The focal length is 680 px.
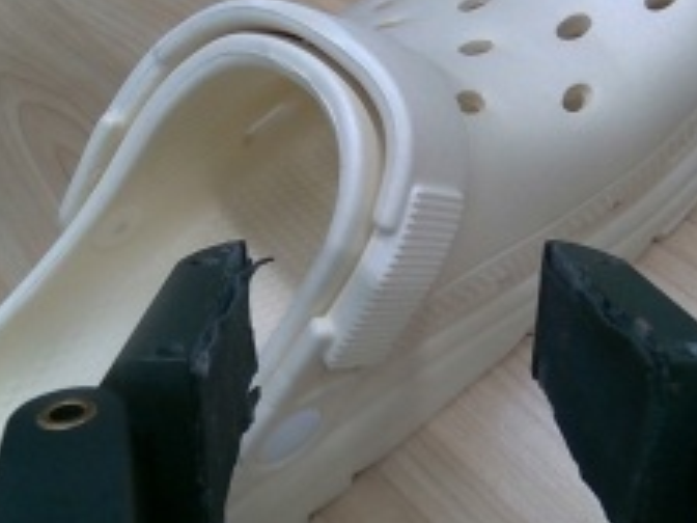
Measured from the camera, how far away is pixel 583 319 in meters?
0.087

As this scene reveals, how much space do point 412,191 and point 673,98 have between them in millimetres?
74

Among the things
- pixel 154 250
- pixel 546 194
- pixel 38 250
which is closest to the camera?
pixel 546 194

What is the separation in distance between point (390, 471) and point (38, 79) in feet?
0.782

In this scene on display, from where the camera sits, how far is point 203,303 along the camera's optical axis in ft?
0.271

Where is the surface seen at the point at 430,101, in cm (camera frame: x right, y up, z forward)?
(1.6, 3.1, 13.2)

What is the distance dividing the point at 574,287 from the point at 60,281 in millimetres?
146

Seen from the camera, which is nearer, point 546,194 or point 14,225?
point 546,194

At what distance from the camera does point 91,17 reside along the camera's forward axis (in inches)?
12.41

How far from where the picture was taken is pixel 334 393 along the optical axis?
148 mm

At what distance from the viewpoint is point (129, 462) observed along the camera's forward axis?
6.2 centimetres

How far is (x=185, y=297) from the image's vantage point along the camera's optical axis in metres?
0.084

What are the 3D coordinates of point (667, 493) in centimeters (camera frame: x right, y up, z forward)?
(3.5, -2.6, 7.5)

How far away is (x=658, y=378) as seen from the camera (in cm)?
7.2

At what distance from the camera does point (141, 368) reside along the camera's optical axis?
2.78 inches

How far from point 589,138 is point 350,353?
7.1 cm

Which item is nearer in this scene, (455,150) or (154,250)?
(455,150)

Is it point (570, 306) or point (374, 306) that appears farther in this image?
point (374, 306)

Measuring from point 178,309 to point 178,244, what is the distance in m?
0.117

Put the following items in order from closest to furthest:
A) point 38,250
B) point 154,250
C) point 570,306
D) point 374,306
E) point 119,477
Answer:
point 119,477 < point 570,306 < point 374,306 < point 154,250 < point 38,250

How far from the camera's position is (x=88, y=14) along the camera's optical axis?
1.042ft

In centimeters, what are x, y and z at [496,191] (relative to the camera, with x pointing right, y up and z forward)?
(3.1, 1.5, 14.4)

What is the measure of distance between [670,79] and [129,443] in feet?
0.467
